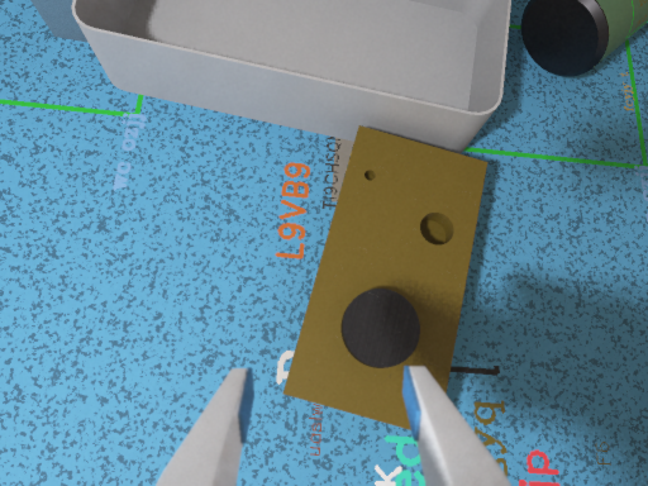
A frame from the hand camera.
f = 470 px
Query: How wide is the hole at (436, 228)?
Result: 0.020 m.
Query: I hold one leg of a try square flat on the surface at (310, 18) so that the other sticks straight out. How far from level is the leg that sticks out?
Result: 90 degrees.
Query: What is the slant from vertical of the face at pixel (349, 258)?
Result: 90 degrees.
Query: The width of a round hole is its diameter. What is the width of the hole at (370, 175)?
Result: 0.007 m.
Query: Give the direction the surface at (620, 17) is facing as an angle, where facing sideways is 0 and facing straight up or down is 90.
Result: 49 degrees.
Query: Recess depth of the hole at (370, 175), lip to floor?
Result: 0.005 m.
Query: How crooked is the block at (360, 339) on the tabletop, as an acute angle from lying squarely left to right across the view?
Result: 75 degrees.
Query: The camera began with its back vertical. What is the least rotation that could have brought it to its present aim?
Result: 73 degrees.
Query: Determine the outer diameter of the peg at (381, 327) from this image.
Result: 0.042 m.
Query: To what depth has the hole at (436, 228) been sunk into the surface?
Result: 0.014 m.
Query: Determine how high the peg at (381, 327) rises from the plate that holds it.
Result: 0.007 m.
